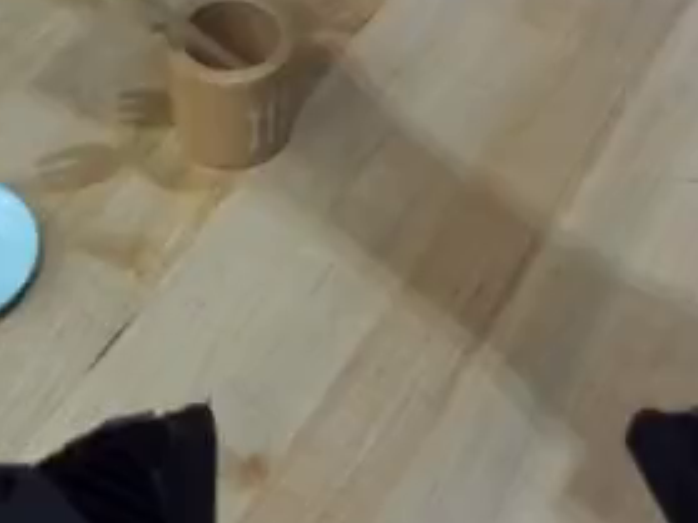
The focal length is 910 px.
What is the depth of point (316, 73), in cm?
46.9
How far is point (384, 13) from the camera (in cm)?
48.7
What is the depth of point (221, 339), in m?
0.400
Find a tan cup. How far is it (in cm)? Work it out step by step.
Location: (233, 103)
Edge pixels: (171, 82), (293, 82)
Span in pixels = 293 − 171 = 122 px
Physical span ≈ 5.5 cm
Depth = focal length × physical span ÷ span in pixels = 910 × 5.5 ÷ 122 = 41.0 cm
